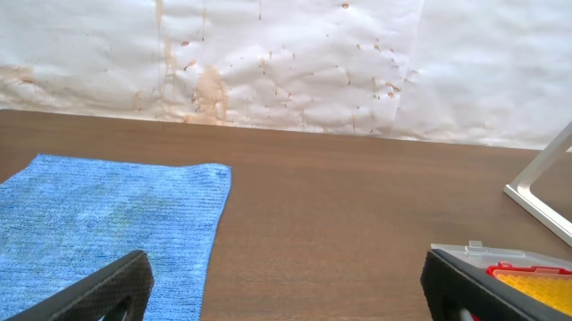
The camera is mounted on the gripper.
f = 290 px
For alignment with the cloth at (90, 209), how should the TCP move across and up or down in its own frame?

The gripper should go 24.0 centimetres left and 13.2 centimetres down.

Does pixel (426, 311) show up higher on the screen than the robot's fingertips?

No.

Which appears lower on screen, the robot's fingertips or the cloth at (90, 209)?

In the photo, the robot's fingertips appear lower than the cloth at (90, 209).

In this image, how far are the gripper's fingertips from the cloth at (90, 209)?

I'd put it at 33.7 centimetres.

